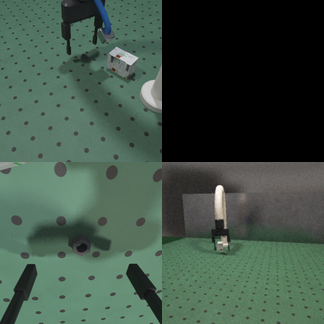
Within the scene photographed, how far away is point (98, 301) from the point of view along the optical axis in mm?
196

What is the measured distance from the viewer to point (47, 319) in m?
0.205

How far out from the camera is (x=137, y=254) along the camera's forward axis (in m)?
0.148

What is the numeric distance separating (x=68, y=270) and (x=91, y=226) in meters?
0.069

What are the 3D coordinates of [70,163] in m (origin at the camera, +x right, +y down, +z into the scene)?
(-0.008, -0.063, 0.085)

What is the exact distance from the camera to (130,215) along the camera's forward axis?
0.117 m

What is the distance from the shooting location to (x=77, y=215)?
0.108 metres

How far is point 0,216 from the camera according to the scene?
0.316 ft

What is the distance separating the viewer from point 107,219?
0.115 m

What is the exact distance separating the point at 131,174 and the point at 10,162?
0.094 metres

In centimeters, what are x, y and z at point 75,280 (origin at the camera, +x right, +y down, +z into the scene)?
(-0.9, 5.4, 15.7)

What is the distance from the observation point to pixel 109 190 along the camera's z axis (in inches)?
3.95

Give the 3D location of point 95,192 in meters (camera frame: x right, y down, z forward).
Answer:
(0.012, -0.046, 0.099)

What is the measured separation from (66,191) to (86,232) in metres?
0.046

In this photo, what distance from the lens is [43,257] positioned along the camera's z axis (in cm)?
12.8
